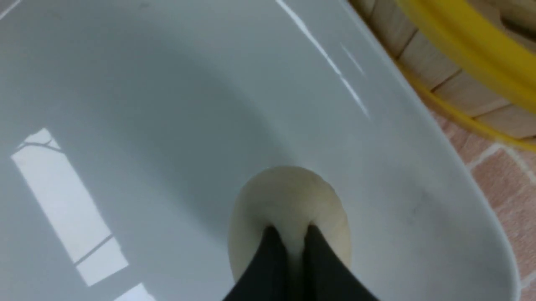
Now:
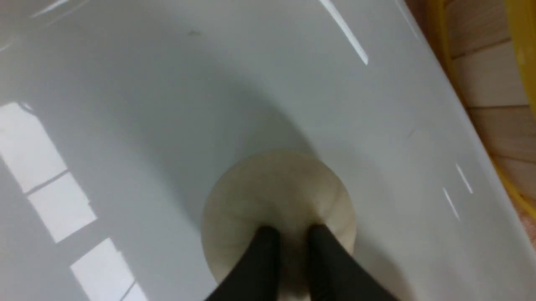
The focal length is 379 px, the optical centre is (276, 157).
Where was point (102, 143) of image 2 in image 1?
[77, 117]
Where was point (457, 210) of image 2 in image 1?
[373, 124]
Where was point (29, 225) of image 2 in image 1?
[25, 195]
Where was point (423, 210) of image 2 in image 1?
[346, 130]
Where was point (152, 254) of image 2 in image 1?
[124, 207]
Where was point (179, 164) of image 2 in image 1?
[138, 125]
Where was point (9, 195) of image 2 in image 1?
[9, 172]
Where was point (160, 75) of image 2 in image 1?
[116, 54]
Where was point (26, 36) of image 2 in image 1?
[15, 41]
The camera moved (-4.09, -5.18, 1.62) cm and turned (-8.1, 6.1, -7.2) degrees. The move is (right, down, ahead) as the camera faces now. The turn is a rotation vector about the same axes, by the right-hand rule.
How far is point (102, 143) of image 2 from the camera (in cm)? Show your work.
In image 1: (77, 117)
Lens distortion: small
With the camera's turn undone = (77, 117) rotated by (8.1, -6.1, 7.2) degrees = (26, 27)
Shift in y = 27 - 143 = -116 px
Pixels from centre = 27 - 157 = -130 px
Depth = (focal length * move down - pixels from centre * move ahead) / shift = (379 * (-5.18) - (-130) * 1.62) / (-116) = (-1963.22 - (-210.6)) / (-116) = -1752.62 / (-116) = 15.1 cm
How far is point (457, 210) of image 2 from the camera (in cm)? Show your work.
In image 1: (373, 124)
Lens distortion: small
With the camera's turn undone = (373, 124) rotated by (8.1, -6.1, 7.2) degrees = (339, 80)
Shift in y = 80 - 210 = -130 px
Pixels from centre = 80 - 157 = -77 px
Depth = (focal length * move down - pixels from centre * move ahead) / shift = (379 * (-5.18) - (-77) * 1.62) / (-130) = (-1963.22 - (-124.74)) / (-130) = -1838.48 / (-130) = 14.1 cm
